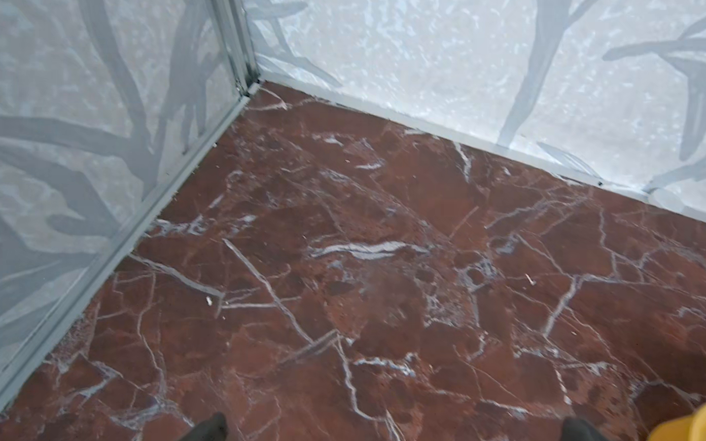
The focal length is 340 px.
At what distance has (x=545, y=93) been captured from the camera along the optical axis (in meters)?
0.398

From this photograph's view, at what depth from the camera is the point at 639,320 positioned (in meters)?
0.319

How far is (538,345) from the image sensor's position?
30.7 cm

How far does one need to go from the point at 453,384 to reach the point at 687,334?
0.258 meters

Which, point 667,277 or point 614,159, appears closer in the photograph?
point 667,277

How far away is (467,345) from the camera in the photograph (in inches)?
12.12

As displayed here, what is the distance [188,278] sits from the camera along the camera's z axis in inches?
13.64

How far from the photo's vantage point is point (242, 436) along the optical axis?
0.274 m

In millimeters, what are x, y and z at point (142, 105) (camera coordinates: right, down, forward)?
(-232, -119, 420)

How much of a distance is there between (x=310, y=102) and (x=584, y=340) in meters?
0.422

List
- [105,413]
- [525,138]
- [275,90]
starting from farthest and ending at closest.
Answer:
[275,90] > [525,138] > [105,413]

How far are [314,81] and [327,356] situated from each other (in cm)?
37.3

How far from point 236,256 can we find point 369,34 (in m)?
0.296

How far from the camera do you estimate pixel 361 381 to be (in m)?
0.294

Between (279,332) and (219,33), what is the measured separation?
377 millimetres

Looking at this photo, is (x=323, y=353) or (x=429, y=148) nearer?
(x=323, y=353)

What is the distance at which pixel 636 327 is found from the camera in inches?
12.39

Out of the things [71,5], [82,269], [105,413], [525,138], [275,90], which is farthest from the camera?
[275,90]

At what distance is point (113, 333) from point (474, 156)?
0.421m

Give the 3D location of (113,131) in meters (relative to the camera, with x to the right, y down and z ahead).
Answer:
(-0.248, -0.086, 0.395)

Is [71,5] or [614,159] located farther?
[614,159]

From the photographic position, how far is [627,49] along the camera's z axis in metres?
0.334

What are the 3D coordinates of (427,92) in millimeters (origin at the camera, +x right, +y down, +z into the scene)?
(102, -160, 460)
